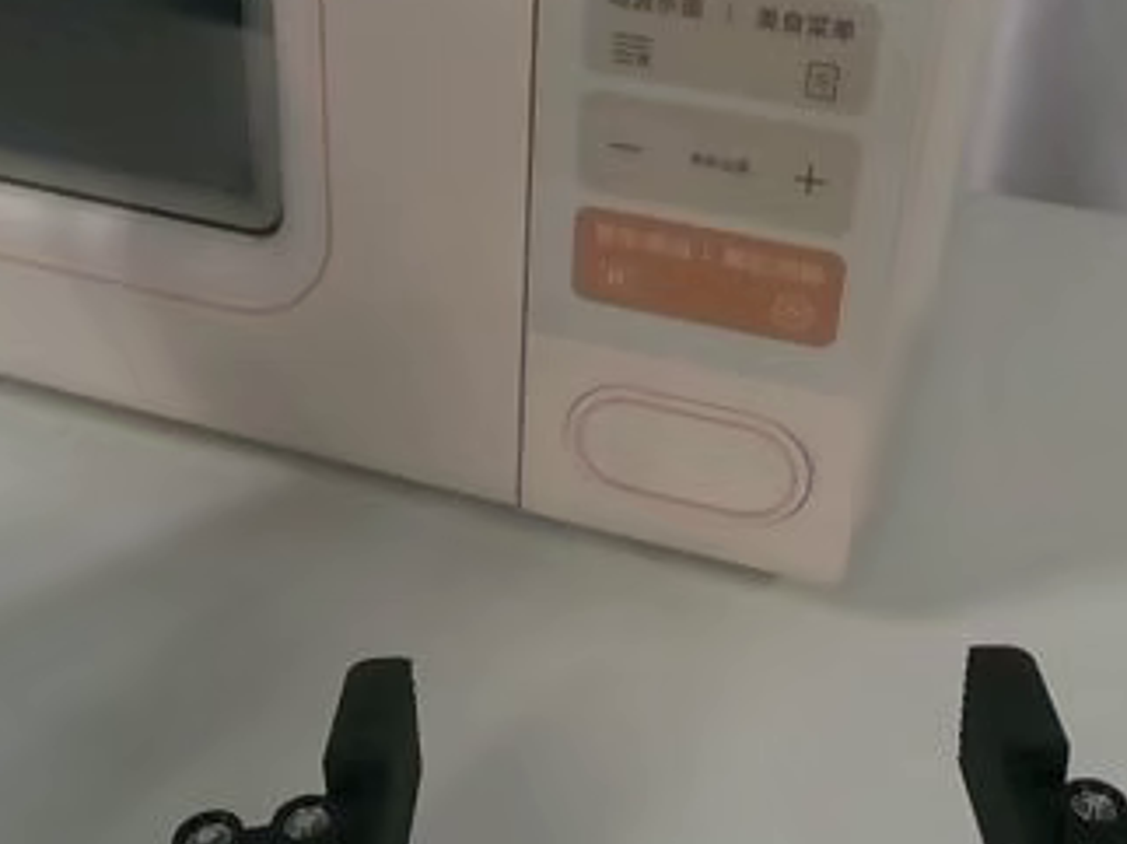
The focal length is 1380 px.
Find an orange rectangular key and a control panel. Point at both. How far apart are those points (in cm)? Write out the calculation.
Orange rectangular key: at (715, 281), depth ~ 29.2 cm
Control panel: at (694, 457), depth ~ 31.4 cm
Difference across the image ~ 4.1 cm
Depth difference = 31.4 - 29.2 = 2.2 cm
Distance = sqrt(difference across the image**2 + depth difference**2) = sqrt(4.1**2 + 2.2**2) = 4.7 cm
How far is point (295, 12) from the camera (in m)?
0.30
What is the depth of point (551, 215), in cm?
29.7
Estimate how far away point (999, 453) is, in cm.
39.5
